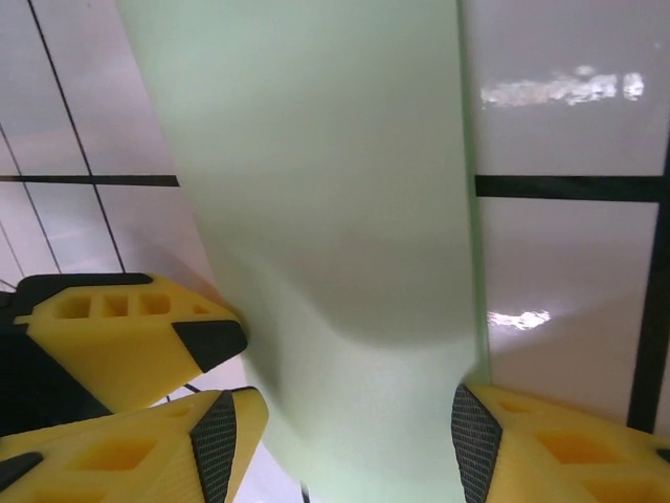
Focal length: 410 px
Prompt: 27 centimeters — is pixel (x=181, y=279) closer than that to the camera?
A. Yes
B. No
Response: A. Yes

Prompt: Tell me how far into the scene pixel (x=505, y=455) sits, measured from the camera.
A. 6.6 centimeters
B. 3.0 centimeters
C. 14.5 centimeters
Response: A. 6.6 centimeters

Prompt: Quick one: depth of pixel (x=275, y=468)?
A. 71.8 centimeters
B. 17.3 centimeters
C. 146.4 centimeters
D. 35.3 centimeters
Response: B. 17.3 centimeters

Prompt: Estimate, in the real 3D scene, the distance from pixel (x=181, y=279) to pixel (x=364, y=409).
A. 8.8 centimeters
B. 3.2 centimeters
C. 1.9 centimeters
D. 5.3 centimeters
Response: A. 8.8 centimeters

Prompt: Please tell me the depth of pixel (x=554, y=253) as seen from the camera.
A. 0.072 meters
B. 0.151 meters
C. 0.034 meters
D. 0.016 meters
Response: A. 0.072 meters

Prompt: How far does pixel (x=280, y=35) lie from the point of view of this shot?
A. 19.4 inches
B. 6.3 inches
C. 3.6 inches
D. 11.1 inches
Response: C. 3.6 inches

